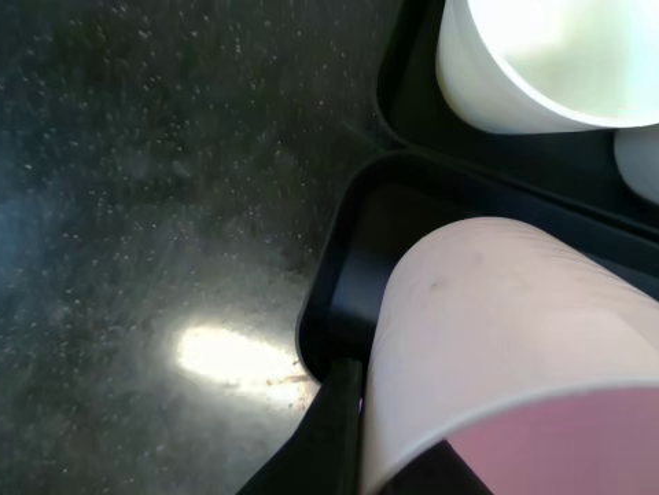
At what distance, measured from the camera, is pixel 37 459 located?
0.661 feet

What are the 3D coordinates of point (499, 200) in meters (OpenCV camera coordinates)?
(0.070, -0.019, 0.181)

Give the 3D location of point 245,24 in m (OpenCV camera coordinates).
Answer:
(-0.036, -0.095, 0.191)

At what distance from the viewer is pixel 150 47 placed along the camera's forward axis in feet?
0.63

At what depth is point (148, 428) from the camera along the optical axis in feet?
0.66

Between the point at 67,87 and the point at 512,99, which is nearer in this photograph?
the point at 512,99

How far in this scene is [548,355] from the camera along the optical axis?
0.208ft

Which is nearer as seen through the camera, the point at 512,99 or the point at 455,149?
the point at 512,99

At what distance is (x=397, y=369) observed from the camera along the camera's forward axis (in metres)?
0.08

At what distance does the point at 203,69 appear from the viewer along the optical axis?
19.2 centimetres

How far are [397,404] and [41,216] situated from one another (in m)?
0.19

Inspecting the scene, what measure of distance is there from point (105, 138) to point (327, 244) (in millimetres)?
107

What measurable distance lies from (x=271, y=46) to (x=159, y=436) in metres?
0.18

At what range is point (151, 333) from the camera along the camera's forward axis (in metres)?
0.20

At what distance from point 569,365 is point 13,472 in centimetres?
24.0

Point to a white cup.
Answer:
(602,57)

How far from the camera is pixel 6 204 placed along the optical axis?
0.645 ft

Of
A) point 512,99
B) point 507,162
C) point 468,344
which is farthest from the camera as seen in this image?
point 507,162

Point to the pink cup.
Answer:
(562,371)
